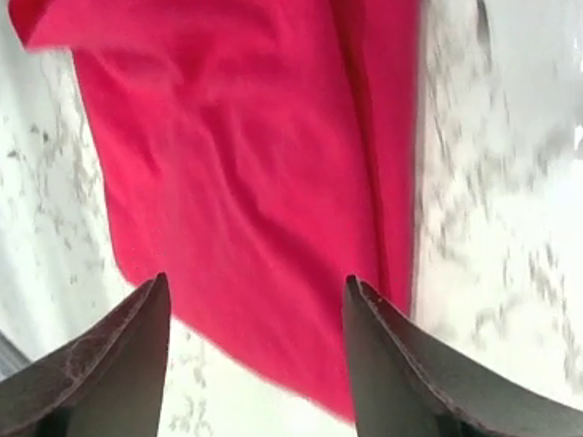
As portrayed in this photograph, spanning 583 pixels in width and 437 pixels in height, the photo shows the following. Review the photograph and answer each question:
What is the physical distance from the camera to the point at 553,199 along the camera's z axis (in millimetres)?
175

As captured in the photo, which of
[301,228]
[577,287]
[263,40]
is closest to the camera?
[577,287]

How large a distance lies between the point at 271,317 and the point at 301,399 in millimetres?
80

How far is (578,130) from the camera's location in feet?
0.535

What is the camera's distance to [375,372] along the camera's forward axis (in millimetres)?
108

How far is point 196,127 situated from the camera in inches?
9.96

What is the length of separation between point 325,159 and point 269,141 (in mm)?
24

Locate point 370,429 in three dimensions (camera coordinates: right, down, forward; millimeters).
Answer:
(14, 38, 113)

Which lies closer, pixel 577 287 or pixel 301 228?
pixel 577 287

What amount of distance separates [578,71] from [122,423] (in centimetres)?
13.4

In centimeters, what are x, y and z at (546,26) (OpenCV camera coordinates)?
(6.4, -4.8, 15.9)

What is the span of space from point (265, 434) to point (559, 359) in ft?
0.658

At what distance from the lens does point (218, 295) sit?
269mm

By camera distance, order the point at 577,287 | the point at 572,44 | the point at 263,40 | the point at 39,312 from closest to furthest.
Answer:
the point at 572,44
the point at 577,287
the point at 263,40
the point at 39,312

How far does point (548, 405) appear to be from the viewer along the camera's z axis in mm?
77

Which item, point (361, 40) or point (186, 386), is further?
point (186, 386)

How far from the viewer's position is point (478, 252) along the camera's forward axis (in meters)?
0.200

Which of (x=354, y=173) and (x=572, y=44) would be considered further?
(x=354, y=173)

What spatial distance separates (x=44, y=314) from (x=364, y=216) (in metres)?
0.481

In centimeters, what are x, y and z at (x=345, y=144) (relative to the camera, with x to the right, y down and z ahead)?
(1.7, -2.4, 20.7)

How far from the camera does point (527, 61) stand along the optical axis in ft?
0.543

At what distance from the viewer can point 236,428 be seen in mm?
375

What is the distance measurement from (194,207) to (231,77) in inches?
2.67
